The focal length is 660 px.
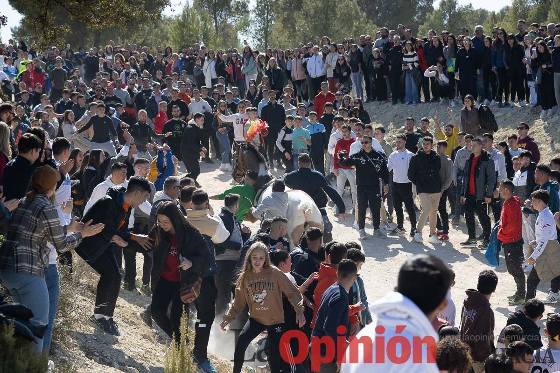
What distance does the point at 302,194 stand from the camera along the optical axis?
407 inches

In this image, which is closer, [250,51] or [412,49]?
[412,49]

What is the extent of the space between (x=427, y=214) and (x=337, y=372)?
7198 millimetres

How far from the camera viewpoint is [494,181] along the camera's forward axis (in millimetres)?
12055

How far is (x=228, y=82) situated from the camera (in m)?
24.6

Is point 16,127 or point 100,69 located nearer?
point 16,127

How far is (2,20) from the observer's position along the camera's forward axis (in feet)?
29.6

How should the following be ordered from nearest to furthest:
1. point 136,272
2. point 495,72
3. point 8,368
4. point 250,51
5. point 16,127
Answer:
1. point 8,368
2. point 136,272
3. point 16,127
4. point 495,72
5. point 250,51

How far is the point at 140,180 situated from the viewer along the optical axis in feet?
22.3

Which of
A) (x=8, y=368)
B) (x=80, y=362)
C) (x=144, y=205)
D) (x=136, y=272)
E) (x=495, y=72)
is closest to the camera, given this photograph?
(x=8, y=368)

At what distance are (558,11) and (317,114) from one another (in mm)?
22745

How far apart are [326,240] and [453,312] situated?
448 centimetres

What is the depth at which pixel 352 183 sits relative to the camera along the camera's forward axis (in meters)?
14.1

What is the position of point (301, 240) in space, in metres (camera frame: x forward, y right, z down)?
(8.09, 0.27, 0.66)

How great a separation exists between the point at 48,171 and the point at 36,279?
86cm

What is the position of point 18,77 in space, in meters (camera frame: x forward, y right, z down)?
(24.75, -9.83, -4.10)

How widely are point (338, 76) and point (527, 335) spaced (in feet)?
53.0

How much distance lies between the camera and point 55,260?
570 cm

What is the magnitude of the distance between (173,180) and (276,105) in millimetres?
9344

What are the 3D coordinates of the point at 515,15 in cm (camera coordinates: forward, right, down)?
(4144, 1485, -1079)

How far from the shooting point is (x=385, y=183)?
12938 mm

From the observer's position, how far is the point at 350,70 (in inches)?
840

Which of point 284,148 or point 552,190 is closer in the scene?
point 552,190
